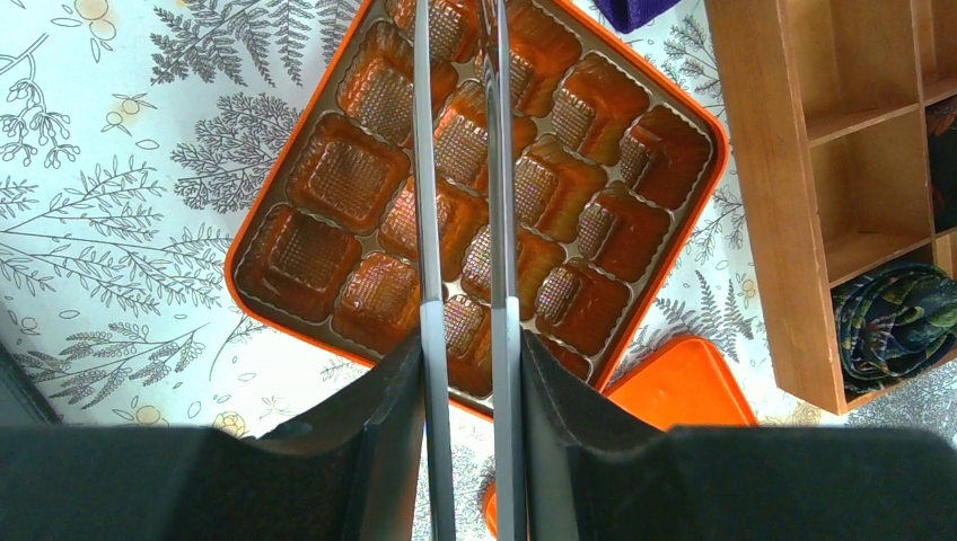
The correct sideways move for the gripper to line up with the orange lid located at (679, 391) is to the right.
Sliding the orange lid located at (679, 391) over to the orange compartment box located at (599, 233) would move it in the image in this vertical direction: up.
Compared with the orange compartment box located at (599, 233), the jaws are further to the left in the image.
